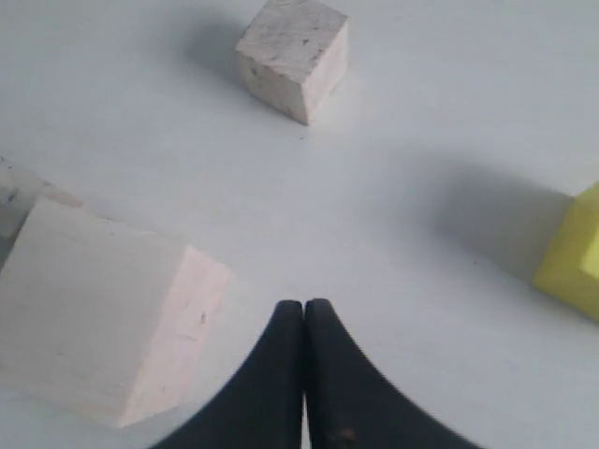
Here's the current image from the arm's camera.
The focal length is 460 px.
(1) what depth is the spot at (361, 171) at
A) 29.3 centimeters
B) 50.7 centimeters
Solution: A) 29.3 centimeters
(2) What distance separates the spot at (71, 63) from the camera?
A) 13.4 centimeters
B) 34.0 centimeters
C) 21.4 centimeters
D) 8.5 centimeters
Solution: B) 34.0 centimeters
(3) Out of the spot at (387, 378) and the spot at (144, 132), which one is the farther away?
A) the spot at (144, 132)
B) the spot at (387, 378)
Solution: A) the spot at (144, 132)
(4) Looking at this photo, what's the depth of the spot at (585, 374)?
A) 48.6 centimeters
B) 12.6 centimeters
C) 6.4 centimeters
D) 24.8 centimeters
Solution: D) 24.8 centimeters
